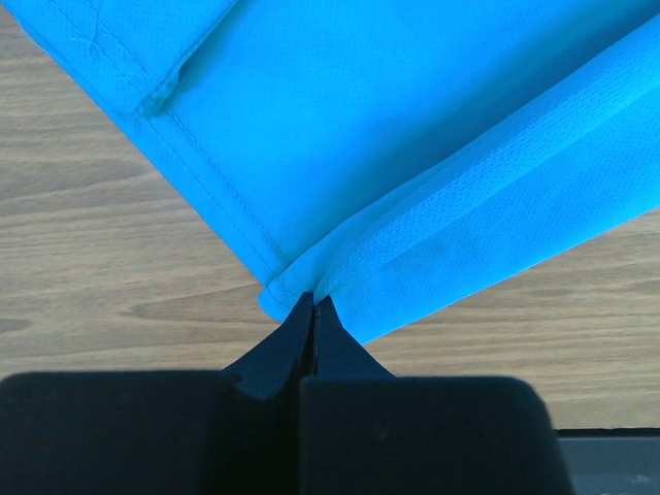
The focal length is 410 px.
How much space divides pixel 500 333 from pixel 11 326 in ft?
0.806

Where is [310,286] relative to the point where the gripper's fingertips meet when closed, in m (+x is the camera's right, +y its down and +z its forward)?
(-0.002, -0.006, 0.009)

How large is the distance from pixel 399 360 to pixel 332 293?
0.249 feet

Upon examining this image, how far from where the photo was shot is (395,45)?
0.406ft

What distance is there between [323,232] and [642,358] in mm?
180

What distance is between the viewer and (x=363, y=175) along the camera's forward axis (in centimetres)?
14.7

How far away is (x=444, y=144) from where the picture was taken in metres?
0.140

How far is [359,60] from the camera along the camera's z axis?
0.415 ft

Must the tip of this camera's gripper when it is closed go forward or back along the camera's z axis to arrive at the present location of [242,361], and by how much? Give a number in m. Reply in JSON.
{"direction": "back", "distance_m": 0.062}

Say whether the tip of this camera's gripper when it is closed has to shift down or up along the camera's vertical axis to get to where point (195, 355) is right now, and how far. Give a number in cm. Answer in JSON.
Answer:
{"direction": "down", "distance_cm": 3.5}

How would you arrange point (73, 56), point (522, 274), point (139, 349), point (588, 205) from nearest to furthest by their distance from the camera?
point (73, 56) → point (588, 205) → point (522, 274) → point (139, 349)

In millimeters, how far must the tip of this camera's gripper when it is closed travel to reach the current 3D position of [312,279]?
11

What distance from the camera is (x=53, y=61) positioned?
0.133 meters

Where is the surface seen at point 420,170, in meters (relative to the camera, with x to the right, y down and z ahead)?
(0.031, -0.029, 0.145)

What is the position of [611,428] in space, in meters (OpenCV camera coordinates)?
(0.168, 0.106, 0.240)

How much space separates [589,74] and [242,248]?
0.131 metres

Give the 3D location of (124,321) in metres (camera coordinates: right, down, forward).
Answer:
(-0.103, 0.034, 0.199)

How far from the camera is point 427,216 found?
132 millimetres

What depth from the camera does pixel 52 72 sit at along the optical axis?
135mm

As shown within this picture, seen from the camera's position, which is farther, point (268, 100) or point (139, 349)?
point (139, 349)

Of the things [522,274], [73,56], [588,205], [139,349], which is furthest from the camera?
[139,349]

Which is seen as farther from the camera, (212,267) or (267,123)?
(212,267)

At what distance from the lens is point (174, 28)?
110 mm

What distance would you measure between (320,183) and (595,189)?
0.098 metres

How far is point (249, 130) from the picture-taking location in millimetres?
140

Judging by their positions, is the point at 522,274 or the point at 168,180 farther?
the point at 522,274

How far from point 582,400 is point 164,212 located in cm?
23.9
